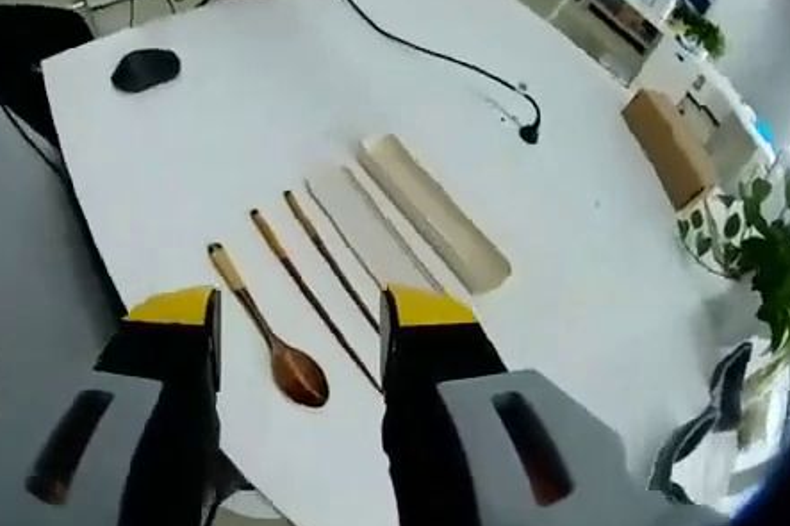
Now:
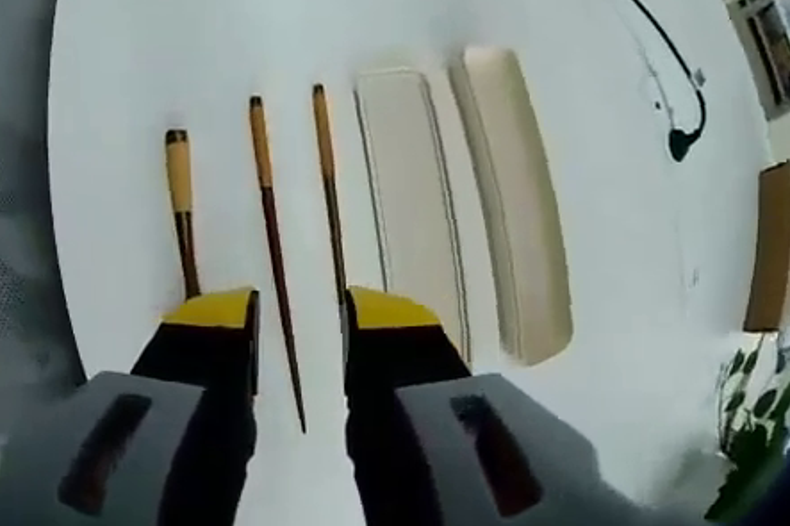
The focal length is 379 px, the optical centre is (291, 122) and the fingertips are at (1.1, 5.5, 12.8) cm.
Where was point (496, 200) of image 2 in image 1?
[420, 218]
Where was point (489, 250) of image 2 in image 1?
[430, 247]
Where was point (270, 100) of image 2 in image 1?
[261, 209]
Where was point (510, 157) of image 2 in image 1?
[416, 191]
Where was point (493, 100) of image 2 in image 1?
[391, 165]
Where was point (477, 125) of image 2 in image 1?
[388, 183]
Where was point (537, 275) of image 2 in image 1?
[467, 244]
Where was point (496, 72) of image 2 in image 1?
[386, 149]
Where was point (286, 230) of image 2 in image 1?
[310, 281]
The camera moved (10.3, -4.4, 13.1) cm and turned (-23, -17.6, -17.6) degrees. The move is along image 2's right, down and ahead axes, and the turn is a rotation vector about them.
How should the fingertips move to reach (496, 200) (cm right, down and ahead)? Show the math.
In image 1: (420, 218)
Lens distortion: significant, but it mostly cancels in the depth
Without the rotation = (420, 218) rotated by (23, 17.6, 17.6) degrees = (542, 125)
Disparity in y = 125 - 200 = -75 px
Pixels from centre = 125 - 122 = 3 px
Depth = (focal length × move down - pixels from centre × move ahead) / disparity = (379 × (-4.4) - 3 × 13.1) / (-75) = (-1667.6 - 39.3) / (-75) = -1706.9 / (-75) = 22.8 cm
Right of the camera ≈ 14.0 cm
Down from the camera ≈ 5.3 cm
Offset = (right, down, depth) - fingertips = (14.0, 5.3, 22.8) - (1.1, 5.5, 12.8) = (12.9, -0.2, 10.0) cm
Would the fingertips close on that exact spot? no
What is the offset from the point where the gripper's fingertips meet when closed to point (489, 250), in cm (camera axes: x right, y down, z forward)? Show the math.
In image 1: (430, 247)
Lens distortion: significant, but it mostly cancels in the depth
Without the rotation = (430, 247) rotated by (23, 17.6, 17.6) degrees = (538, 156)
Disparity in y = 156 - 250 = -94 px
Pixels from centre = 156 - 122 = 34 px
Depth = (focal length × move down - pixels from centre × move ahead) / disparity = (379 × (-4.4) - 34 × 13.1) / (-94) = (-1667.6 - 445.4) / (-94) = -2113 / (-94) = 22.5 cm
Right of the camera ≈ 13.6 cm
Down from the camera ≈ 8.9 cm
Offset = (right, down, depth) - fingertips = (13.6, 8.9, 22.5) - (1.1, 5.5, 12.8) = (12.5, 3.4, 9.7) cm
Would the fingertips close on that exact spot? no
